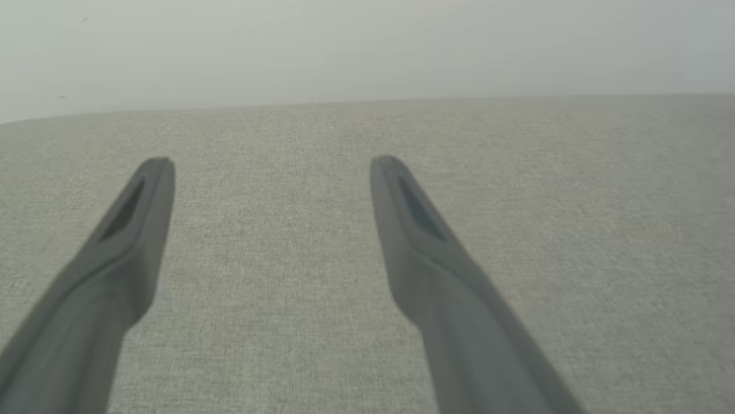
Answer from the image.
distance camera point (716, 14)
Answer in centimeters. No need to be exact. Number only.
65
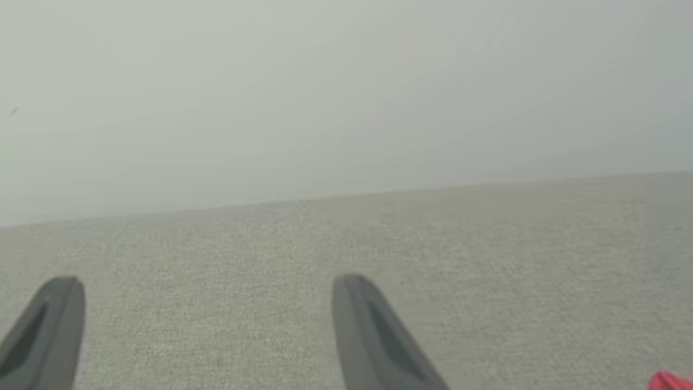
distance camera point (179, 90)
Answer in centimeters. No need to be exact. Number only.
65
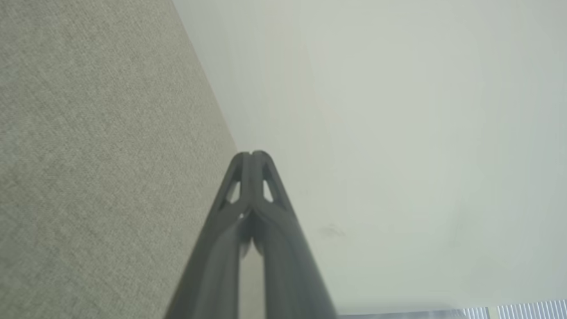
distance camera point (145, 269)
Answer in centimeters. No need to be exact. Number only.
22
